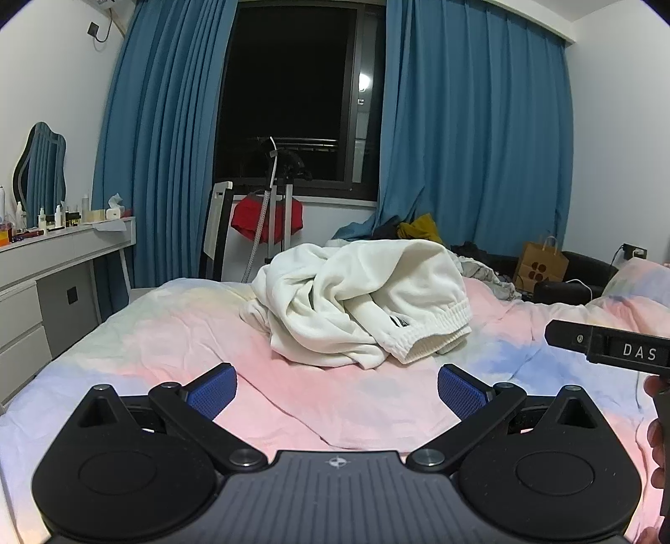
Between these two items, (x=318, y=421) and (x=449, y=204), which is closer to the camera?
(x=318, y=421)

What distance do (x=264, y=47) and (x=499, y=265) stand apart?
6.986 feet

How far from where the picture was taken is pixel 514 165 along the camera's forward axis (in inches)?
66.99

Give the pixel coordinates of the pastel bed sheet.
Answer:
(175, 335)

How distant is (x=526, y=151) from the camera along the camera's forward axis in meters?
1.669

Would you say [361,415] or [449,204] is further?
[449,204]

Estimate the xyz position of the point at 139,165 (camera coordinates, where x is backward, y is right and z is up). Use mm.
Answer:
(-1649, -1296, 839)

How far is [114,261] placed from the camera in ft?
5.760

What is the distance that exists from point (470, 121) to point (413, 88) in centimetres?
40.1

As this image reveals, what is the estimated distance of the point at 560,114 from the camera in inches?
62.20

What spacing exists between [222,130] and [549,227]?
92.52 inches

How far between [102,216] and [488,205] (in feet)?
7.861

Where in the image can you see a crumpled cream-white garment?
(359, 301)

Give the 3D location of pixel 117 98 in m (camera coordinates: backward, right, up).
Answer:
(-1.483, -1.534, 1.358)

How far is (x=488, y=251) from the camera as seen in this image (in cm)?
185.6

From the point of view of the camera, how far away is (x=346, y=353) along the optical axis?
49.2 centimetres

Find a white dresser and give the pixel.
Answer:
[50,268]

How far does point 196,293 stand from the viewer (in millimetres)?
686

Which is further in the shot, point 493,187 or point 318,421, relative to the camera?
point 493,187

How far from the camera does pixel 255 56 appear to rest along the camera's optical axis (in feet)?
5.369
